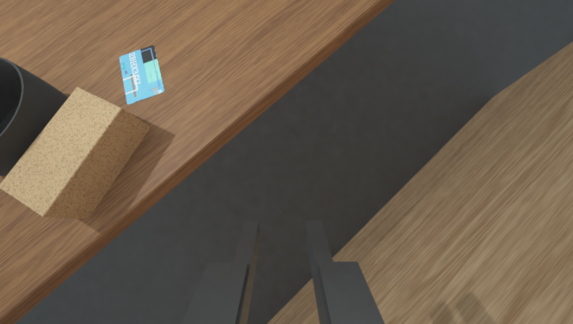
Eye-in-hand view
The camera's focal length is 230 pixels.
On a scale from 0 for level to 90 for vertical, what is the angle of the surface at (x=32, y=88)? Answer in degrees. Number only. 90
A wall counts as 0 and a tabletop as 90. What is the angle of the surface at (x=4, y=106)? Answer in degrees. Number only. 9
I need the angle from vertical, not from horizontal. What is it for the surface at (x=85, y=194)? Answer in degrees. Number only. 0
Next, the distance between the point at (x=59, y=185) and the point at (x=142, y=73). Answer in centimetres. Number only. 18.0
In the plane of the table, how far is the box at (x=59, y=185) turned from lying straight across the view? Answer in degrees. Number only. 63
